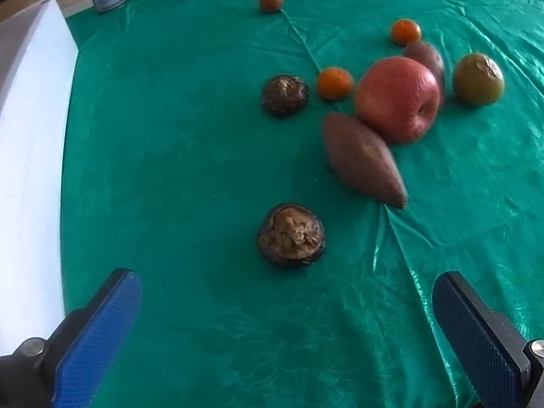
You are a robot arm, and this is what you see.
the sweet potato span across - 4.0 cm
the white box range from camera - 20.3 cm
the table depth from viewpoint - 19.5 cm
